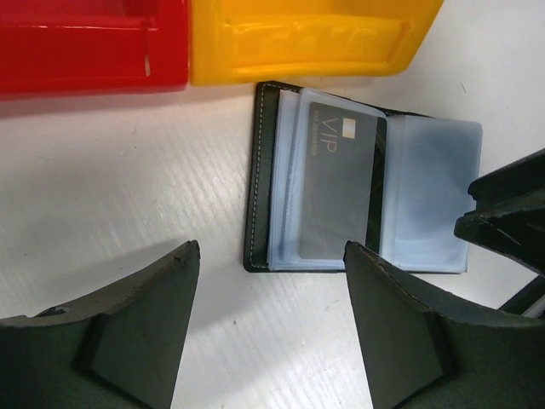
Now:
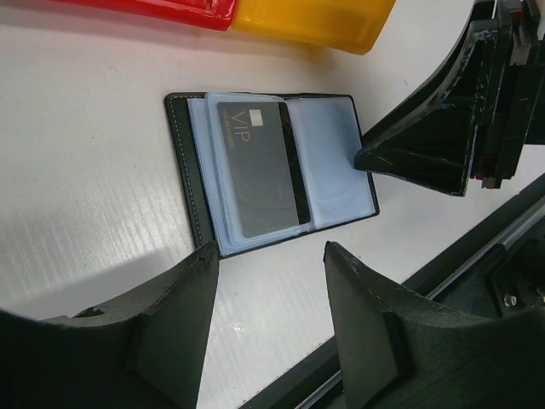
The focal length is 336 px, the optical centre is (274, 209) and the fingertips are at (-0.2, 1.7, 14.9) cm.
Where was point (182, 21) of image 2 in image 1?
[119, 92]
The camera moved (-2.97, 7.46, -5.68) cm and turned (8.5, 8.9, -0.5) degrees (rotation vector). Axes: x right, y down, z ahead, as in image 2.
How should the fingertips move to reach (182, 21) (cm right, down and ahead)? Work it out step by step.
In image 1: (119, 92)
Lens distortion: small
Corrected for the turn = (119, 92) rotated by (-8.5, -8.9, 0.5) degrees = (59, 136)
Parallax in x = 59 - 182 = -123 px
Pixels from centre = 59 - 274 = -215 px
Depth = (focal length · move right - pixels from centre · move ahead) / parallax = (336 · (-2.97) - (-215) · (-5.68)) / (-123) = (-997.92 - 1221.2) / (-123) = -2219.12 / (-123) = 18.0 cm
Right of the camera = (x - centre x) · depth / focal length = (182 - 274) · 18.0 / 336 = -4.9 cm
Down from the camera = (y - centre y) · depth / focal length = (21 - 209) · 18.0 / 336 = -10.1 cm
Offset = (right, down, depth) - fingertips = (-4.9, -10.1, 18.0) - (-0.2, 1.7, 14.9) = (-4.7, -11.8, 3.1) cm
Would closing now pinch that exact spot? no
